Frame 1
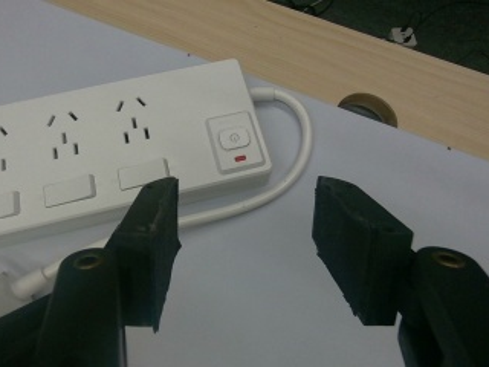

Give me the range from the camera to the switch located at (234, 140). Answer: 203 mm.
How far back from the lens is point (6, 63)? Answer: 239 mm.
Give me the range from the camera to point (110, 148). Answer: 197 mm.
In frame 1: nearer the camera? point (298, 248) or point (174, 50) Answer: Point (298, 248).
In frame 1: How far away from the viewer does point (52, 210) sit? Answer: 181 mm.
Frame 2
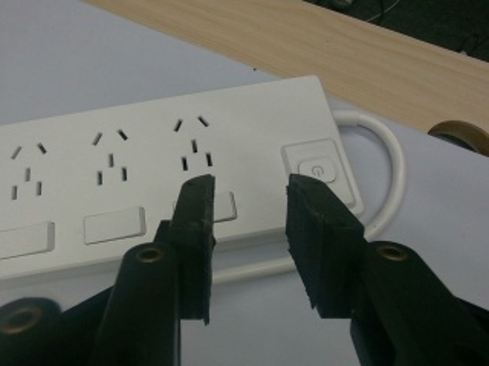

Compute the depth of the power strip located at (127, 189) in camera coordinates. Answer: 163 mm.
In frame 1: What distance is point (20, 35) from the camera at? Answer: 249 mm.
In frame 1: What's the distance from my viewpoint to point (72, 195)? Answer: 184 mm.
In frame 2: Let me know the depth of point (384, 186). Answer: 194 mm.
